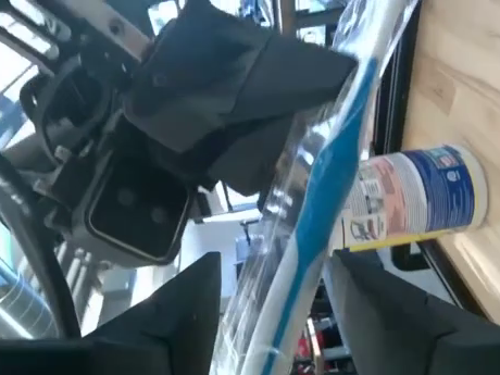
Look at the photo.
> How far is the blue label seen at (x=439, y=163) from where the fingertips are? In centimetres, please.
34.3
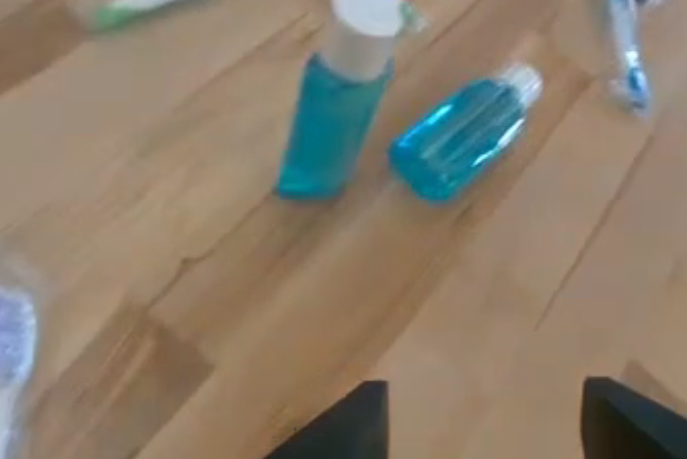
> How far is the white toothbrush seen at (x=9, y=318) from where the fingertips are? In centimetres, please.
17.8
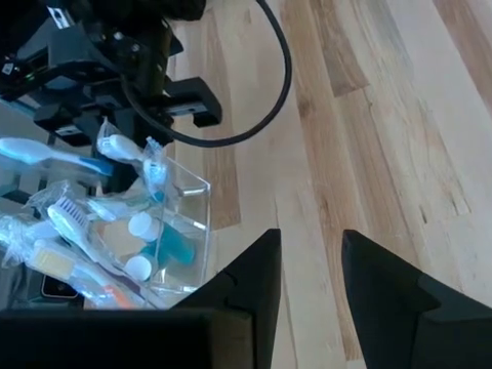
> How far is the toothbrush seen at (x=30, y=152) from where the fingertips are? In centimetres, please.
22.4
